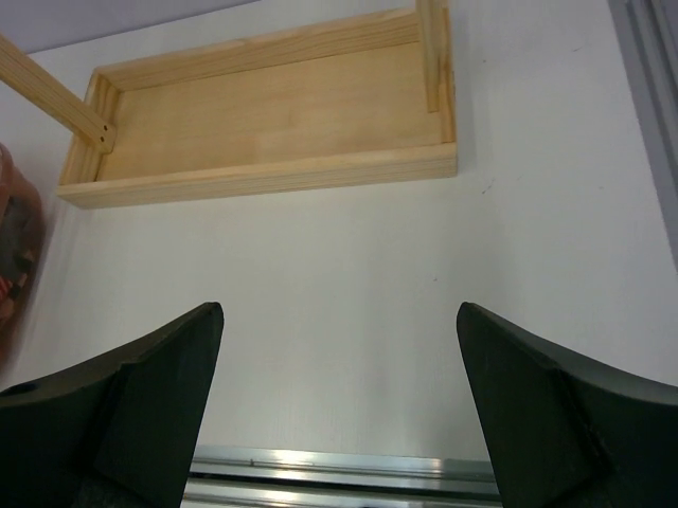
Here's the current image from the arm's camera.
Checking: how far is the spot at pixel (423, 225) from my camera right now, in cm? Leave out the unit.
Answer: 50.1
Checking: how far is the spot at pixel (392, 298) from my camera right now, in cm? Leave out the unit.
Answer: 48.0
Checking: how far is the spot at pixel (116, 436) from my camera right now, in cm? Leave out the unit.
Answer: 8.0
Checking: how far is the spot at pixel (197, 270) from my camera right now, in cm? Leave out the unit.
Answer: 56.0
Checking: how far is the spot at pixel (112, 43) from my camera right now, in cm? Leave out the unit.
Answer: 77.4
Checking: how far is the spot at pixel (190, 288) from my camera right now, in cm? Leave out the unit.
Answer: 55.3
